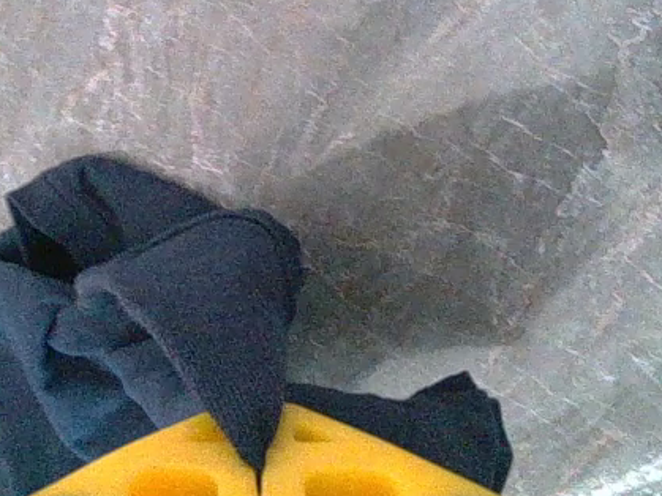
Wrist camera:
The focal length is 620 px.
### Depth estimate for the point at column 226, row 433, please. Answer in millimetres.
approx. 78 millimetres

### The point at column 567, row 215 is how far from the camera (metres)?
approx. 0.224 metres

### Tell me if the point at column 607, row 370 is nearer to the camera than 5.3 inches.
no

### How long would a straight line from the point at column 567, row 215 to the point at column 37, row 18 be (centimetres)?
approx. 28.8 centimetres

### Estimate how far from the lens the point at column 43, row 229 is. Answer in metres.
approx. 0.325 metres

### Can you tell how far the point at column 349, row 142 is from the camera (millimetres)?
approx. 255 millimetres

